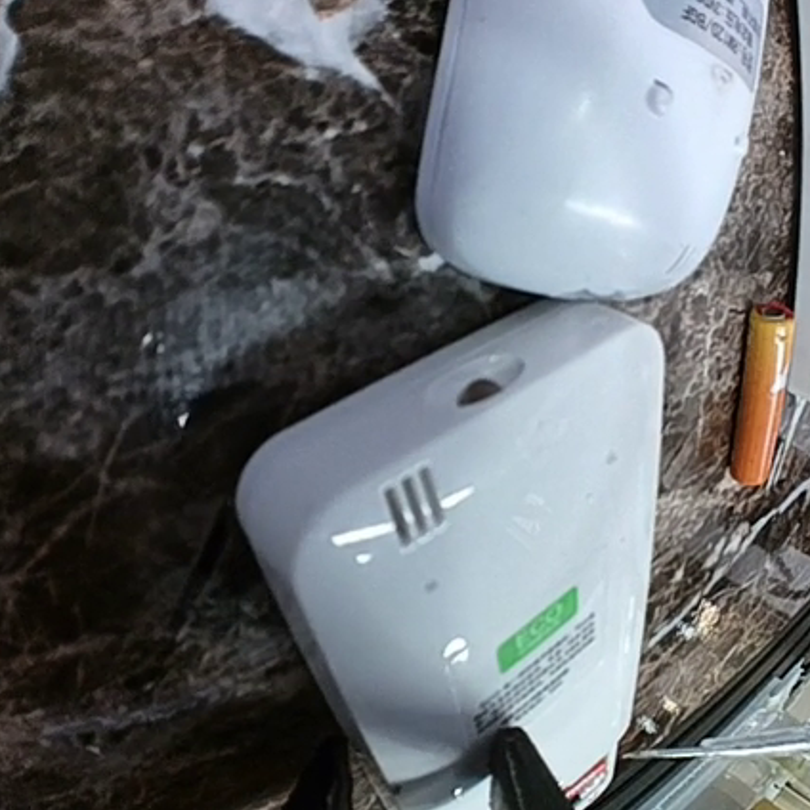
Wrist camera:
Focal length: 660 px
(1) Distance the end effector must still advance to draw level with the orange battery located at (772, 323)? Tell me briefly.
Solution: The orange battery located at (772, 323) is 5.5 cm ahead.
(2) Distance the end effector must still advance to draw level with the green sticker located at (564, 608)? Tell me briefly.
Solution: The green sticker located at (564, 608) is 0.7 cm ahead.
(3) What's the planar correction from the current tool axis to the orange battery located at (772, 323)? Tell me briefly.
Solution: Just 7.2 cm right and 5.5 cm up.
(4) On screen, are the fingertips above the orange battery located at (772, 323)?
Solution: No.
